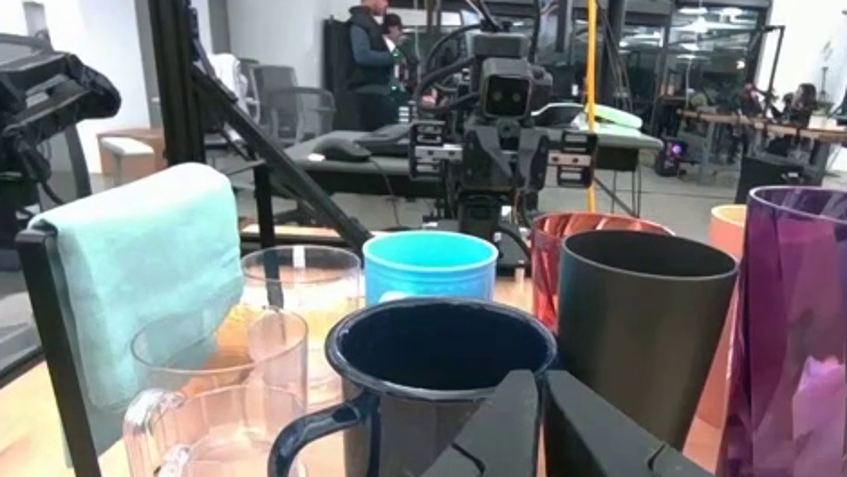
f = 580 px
the navy mug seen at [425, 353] left/right from fingers (cm; count right as positive) = -5
offset to the glossy navy handle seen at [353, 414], gripper frame (cm; positive means right and down and forward) = -7, 7, 10
fingertip plane to the soft pale teal cloth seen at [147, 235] (cm) = 15
required lateral move for the soft pale teal cloth = left
